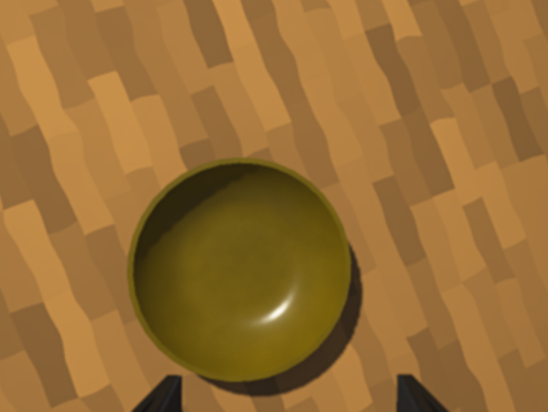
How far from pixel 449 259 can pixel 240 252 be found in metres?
0.137

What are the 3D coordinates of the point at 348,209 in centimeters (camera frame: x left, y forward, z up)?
(-4.8, 30.4, -0.2)

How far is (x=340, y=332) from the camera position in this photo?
301 mm

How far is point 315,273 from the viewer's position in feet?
0.946

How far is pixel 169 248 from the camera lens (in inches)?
11.03

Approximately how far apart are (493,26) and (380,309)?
0.205m

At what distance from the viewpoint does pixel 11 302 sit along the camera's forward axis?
0.917ft

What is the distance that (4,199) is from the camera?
281 mm

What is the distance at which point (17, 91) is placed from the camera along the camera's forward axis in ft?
0.930

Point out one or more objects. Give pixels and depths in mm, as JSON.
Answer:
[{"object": "bowl", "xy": [239, 268], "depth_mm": 291}]

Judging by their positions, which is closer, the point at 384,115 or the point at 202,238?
the point at 202,238

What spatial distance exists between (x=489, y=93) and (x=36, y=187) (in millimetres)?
291

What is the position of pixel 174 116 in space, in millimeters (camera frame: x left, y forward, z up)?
(60, 293, 54)

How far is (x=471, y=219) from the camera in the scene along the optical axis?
1.030 feet

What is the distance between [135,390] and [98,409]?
0.023 m

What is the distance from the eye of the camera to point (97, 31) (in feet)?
0.950
